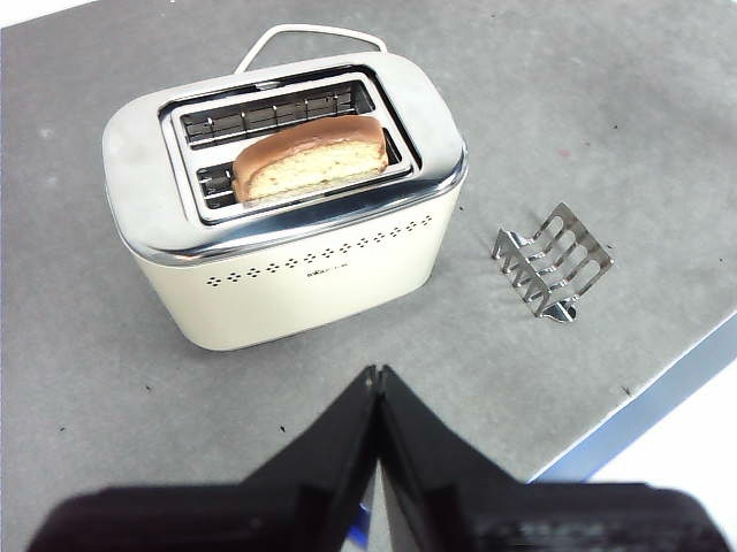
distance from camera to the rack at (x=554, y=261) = 55 cm
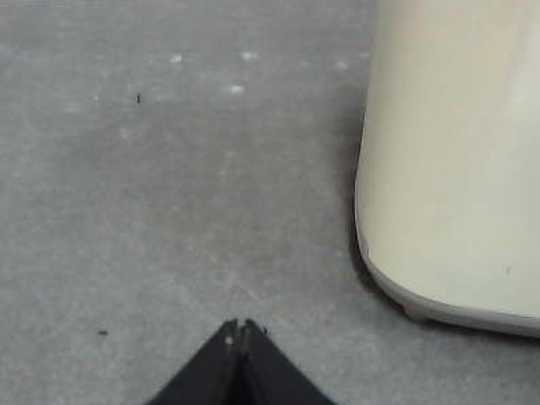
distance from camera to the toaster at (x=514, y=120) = 21 cm
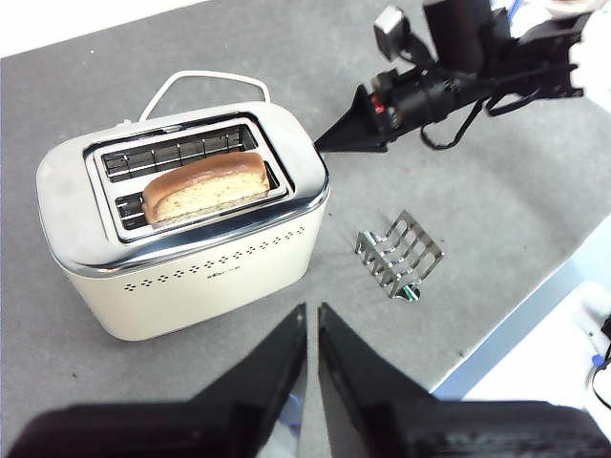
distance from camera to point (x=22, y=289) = 49 cm
